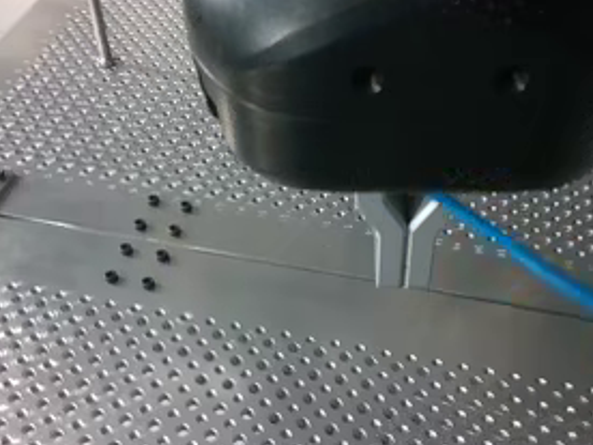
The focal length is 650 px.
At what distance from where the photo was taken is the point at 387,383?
479 mm

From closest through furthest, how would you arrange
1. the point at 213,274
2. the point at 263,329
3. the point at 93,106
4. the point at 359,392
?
the point at 359,392
the point at 263,329
the point at 213,274
the point at 93,106

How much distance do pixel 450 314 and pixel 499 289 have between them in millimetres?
54

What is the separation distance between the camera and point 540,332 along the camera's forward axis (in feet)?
1.68

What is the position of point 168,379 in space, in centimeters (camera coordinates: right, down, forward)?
(-9.2, 11.4, 48.2)

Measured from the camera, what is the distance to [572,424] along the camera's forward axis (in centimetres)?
45.7

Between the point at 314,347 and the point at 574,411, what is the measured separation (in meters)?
0.20

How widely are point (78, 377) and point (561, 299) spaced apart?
38.5cm

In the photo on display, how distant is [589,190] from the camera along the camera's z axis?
0.62 m

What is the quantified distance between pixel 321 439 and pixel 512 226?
10.75 inches

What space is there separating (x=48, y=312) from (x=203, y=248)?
0.422 feet

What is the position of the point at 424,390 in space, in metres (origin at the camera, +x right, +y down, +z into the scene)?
(0.095, 0.125, 0.475)

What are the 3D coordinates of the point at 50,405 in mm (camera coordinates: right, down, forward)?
(-169, 127, 467)

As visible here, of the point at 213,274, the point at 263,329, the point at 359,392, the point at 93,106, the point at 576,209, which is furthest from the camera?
the point at 93,106

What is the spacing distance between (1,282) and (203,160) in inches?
8.16

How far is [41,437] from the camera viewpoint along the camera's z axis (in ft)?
1.48

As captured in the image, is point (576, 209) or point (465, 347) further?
point (576, 209)

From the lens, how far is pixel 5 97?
70.3cm

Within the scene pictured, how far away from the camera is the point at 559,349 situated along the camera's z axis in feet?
1.64

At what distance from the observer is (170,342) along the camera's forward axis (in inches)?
19.79

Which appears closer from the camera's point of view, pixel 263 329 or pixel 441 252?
pixel 263 329

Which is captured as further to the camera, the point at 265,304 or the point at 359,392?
the point at 265,304

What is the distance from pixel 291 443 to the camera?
1.470 feet
